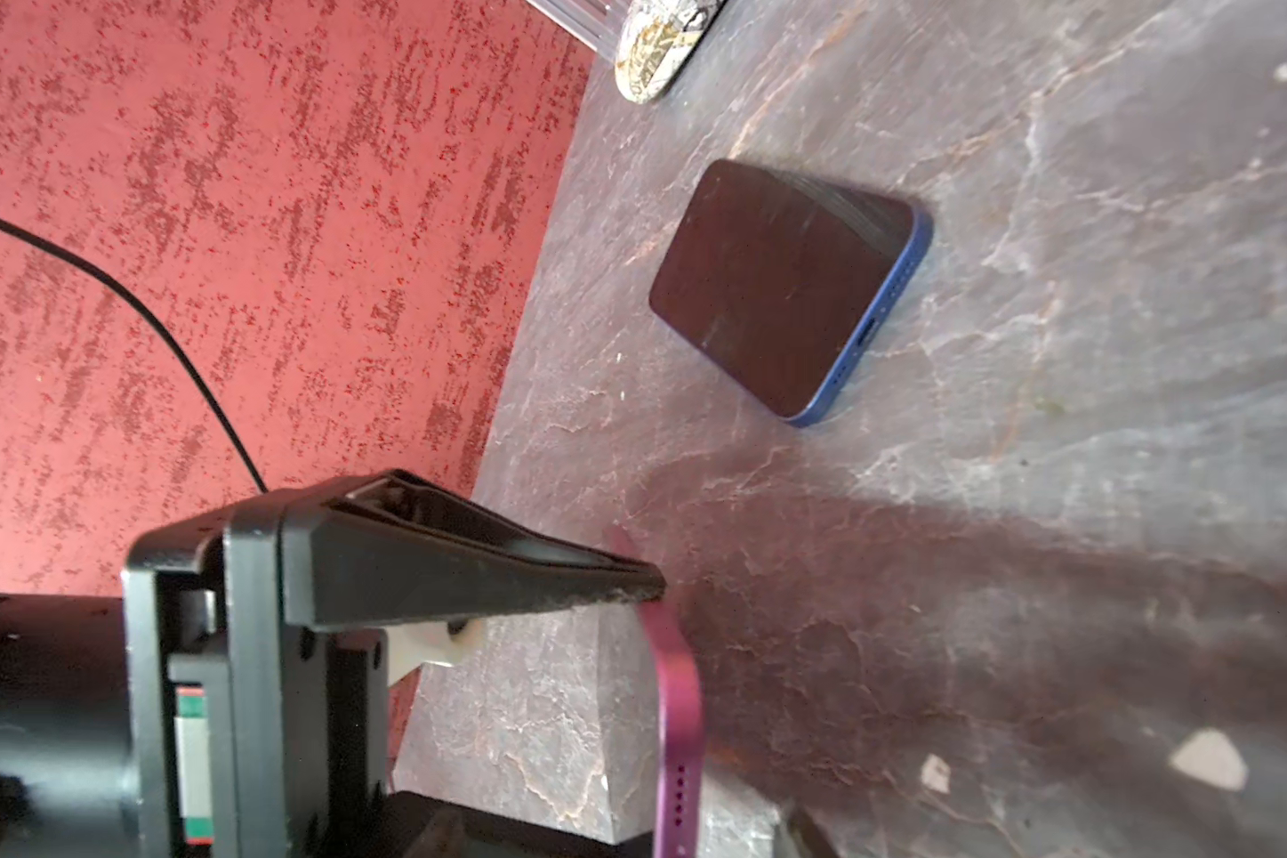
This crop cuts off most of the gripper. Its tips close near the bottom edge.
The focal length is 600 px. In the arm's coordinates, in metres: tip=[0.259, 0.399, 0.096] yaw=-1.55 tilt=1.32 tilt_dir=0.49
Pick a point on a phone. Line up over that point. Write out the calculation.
Phone: pixel (789, 265)
Going straight down, the gripper lands at: (690, 856)
Error right in the image ≈ 0.006 m
Error up in the image ≈ 0.178 m
Image right, in the arm's axes = (cos(yaw), sin(yaw)) = (cos(-1.55), sin(-1.55)) = (0.021, -1.000)
Image up, in the arm's axes = (-sin(yaw), cos(yaw)) = (1.000, 0.021)
Move = error right × image right + error up × image up = 0.006 × (0.021, -1.000) + 0.178 × (1.000, 0.021) = (0.178, -0.002) m
Target = tip + move = (0.259, 0.399) + (0.178, -0.002) = (0.437, 0.397) m
Length of the move = √(0.178² + (-0.002)²) = 0.178 m
Already lined up (within 0.02 m)? 0.178 ≥ 0.02, so no
